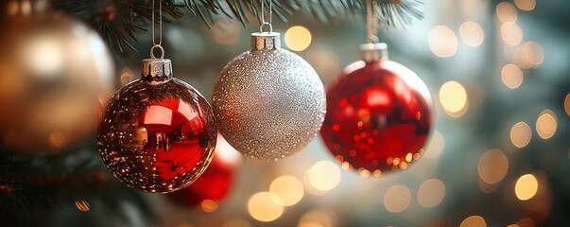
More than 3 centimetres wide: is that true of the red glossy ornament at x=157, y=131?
yes

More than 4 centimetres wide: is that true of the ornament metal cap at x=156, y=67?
no

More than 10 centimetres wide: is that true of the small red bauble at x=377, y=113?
no

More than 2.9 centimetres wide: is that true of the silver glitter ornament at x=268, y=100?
yes

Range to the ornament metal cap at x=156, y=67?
The depth is 40.6 centimetres.

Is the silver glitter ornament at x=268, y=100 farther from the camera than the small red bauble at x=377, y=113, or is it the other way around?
The small red bauble is the farther one.

